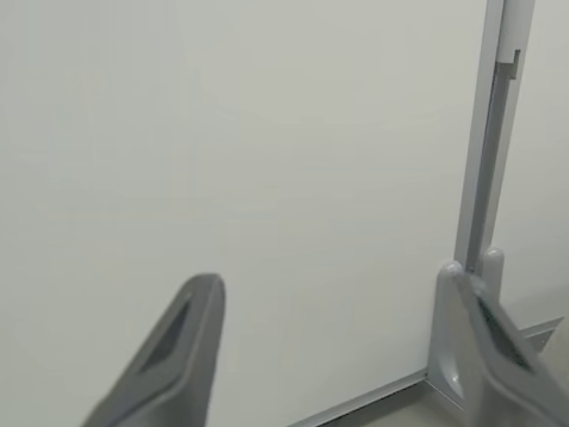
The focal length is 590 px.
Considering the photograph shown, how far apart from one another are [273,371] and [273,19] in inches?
14.44

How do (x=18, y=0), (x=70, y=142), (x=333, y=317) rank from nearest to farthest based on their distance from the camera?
(x=18, y=0) → (x=70, y=142) → (x=333, y=317)

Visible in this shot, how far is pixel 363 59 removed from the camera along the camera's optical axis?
565mm

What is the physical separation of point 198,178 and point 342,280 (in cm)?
21.2

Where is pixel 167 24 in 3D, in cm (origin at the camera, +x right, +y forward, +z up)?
(-9.0, 47.7, 14.7)

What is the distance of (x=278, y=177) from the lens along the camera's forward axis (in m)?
0.57

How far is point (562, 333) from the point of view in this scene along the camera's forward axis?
1.690ft

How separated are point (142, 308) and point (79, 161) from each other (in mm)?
147

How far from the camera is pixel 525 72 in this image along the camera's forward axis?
2.198ft

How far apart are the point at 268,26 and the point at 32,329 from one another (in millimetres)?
325

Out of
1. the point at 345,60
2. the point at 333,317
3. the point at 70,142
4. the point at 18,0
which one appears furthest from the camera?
the point at 333,317

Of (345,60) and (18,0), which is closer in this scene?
(18,0)

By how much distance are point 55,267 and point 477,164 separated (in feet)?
1.54

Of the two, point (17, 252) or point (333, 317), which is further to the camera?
point (333, 317)

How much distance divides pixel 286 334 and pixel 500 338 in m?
0.57

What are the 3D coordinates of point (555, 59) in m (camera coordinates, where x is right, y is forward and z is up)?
(0.326, 0.682, 0.188)

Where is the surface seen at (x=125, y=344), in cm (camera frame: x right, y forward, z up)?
(-14.5, 55.2, -12.1)

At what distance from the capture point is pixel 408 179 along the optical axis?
643 millimetres

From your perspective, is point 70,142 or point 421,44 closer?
point 70,142

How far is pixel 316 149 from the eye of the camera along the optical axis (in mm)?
576

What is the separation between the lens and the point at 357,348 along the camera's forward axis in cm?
69.9

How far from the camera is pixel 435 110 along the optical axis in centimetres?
62.7

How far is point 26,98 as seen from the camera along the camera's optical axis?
45.1 centimetres
